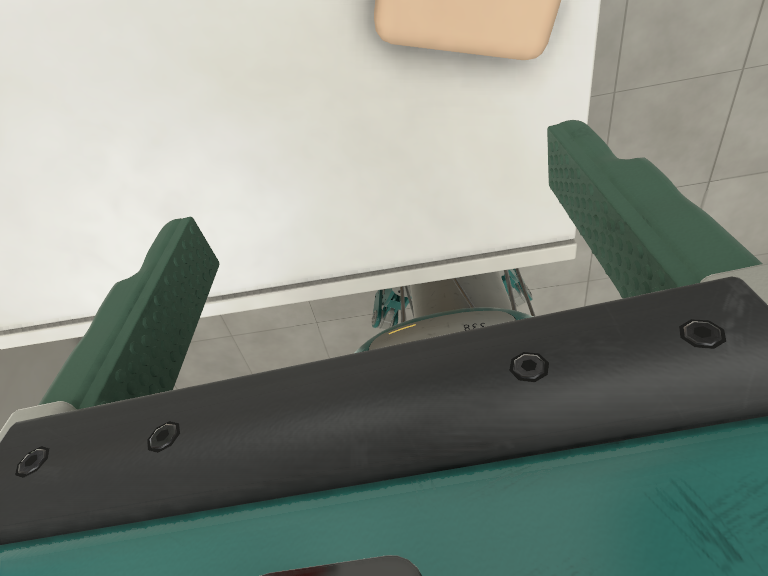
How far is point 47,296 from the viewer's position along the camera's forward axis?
14.22 inches

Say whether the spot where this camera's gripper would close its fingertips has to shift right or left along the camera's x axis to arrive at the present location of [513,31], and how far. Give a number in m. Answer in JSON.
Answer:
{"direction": "right", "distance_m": 0.068}

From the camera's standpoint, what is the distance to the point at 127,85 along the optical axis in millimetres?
267

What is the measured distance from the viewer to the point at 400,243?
1.128ft

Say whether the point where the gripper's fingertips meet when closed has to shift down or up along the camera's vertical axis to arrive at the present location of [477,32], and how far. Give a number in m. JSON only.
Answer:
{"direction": "up", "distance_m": 0.097}

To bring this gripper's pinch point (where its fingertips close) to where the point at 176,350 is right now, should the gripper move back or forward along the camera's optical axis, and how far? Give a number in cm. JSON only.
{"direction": "back", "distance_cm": 2.4}

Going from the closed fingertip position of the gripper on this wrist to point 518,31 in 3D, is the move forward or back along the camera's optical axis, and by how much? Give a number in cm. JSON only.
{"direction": "forward", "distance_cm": 8.2}

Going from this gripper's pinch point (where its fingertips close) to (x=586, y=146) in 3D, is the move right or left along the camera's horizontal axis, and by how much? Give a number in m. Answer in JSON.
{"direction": "right", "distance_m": 0.057}

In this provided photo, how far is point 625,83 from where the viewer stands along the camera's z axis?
1139mm

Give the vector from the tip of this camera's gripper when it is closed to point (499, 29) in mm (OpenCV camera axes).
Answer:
(61, -98, 81)

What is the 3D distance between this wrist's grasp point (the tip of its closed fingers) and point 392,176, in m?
0.166

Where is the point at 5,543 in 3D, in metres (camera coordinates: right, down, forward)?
(-0.049, 0.033, 0.062)

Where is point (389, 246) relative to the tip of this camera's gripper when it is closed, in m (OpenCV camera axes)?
(0.009, -0.002, 0.195)

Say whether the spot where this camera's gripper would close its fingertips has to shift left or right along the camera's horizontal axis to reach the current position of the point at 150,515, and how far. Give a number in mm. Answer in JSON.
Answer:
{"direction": "left", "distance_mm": 24}

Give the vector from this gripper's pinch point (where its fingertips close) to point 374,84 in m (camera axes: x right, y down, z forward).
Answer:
(-0.001, -0.089, 0.122)

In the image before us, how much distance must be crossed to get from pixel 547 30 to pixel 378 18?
0.274 ft

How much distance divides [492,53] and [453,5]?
32mm

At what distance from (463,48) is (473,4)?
0.79 inches

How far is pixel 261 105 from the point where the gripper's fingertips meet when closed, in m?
0.164

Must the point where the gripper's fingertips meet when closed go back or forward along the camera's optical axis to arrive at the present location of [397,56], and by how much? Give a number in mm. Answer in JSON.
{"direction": "forward", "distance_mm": 113}
